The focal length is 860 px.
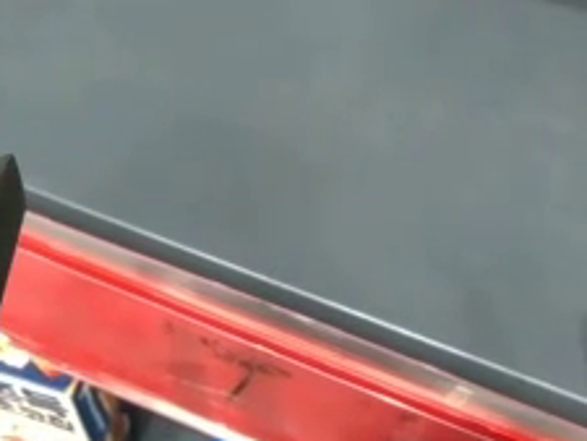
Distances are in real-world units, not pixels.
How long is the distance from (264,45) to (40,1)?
0.080 metres

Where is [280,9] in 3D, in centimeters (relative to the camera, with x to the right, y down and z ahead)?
(-0.5, -7.4, 29.7)

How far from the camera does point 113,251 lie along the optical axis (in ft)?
0.811

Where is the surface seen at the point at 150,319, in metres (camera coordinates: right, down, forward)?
(-0.042, 0.029, 0.250)

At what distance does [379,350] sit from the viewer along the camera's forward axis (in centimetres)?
23.1

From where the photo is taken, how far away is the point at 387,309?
231mm

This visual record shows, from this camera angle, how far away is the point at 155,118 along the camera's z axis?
0.874 feet

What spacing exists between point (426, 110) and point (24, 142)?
0.126 metres

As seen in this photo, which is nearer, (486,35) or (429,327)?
(429,327)

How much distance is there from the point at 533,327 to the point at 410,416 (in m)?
0.041

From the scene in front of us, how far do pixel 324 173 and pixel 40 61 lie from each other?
10.2 centimetres

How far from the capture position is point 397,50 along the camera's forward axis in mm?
288

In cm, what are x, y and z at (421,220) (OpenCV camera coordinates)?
(3.7, 0.0, 24.9)

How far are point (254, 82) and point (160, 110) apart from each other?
0.032 meters

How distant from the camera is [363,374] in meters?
0.234

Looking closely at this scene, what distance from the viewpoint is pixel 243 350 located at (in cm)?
24.3

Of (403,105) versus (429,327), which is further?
(403,105)

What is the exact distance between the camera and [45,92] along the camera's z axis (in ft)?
0.889

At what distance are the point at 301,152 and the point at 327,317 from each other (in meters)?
0.055

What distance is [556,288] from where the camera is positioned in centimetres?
23.8

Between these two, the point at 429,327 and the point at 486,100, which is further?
the point at 486,100
